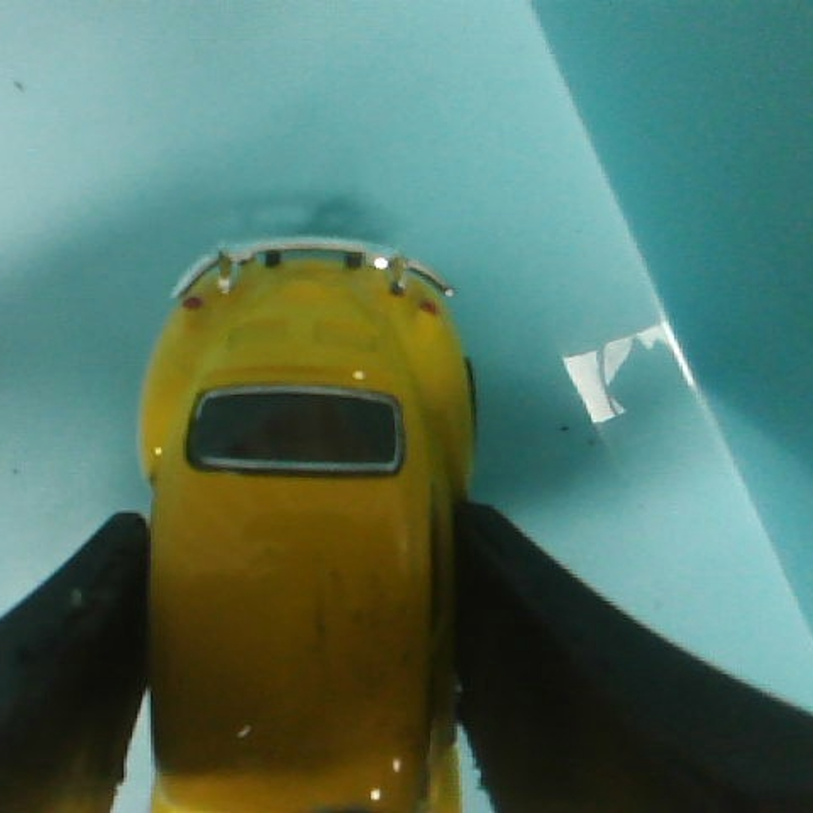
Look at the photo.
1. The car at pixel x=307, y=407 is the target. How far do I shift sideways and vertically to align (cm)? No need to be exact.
right: 0 / up: 3
